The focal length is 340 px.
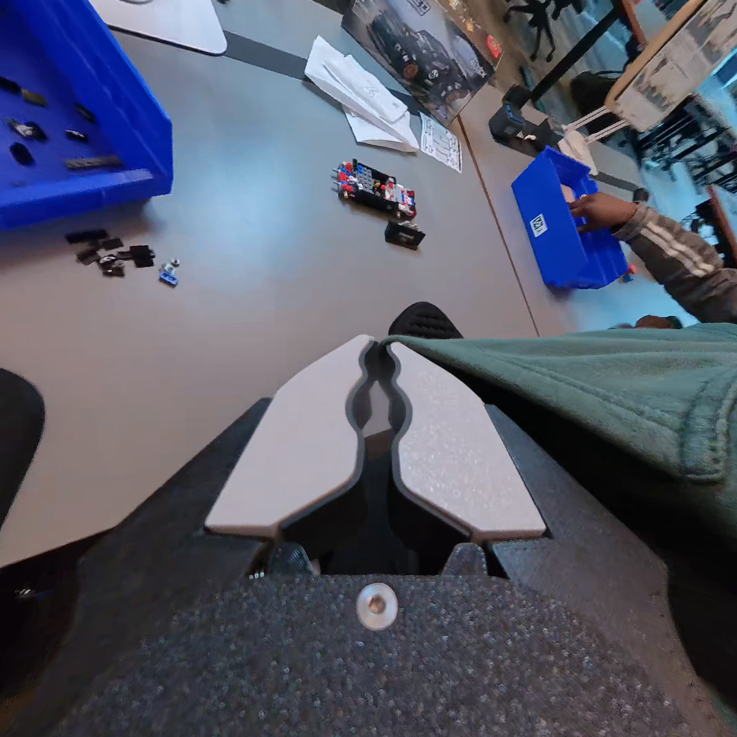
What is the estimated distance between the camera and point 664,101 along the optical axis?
0.958m

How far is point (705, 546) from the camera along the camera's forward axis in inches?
2.87

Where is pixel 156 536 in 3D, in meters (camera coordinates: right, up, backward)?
(-0.037, -0.030, -0.063)

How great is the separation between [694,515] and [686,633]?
3.00 inches

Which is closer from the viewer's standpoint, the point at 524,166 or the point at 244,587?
the point at 244,587

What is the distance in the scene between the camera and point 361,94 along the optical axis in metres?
0.594

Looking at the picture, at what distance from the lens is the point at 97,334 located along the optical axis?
1.085 ft

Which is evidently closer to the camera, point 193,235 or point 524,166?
point 193,235

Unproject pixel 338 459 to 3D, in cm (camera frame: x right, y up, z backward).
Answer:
(-0.7, -2.0, -7.7)

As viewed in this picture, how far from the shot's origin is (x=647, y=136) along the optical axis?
154.13 inches

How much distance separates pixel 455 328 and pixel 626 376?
376 mm

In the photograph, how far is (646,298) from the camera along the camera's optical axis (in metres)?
1.075

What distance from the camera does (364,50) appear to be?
0.662 meters

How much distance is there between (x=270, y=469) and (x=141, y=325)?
1.141 feet

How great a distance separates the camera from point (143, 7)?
1.452 feet

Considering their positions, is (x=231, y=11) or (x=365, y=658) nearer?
(x=365, y=658)

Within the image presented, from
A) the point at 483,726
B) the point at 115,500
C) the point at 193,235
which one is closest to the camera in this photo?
the point at 483,726

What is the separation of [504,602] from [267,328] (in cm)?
39.9

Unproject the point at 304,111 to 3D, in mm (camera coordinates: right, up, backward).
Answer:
(-97, 396, -539)

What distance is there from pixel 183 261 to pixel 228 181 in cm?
13.2

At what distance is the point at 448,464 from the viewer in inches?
2.97

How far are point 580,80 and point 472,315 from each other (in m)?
4.403

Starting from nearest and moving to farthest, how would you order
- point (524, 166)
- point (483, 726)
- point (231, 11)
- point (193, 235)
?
point (483, 726)
point (193, 235)
point (231, 11)
point (524, 166)
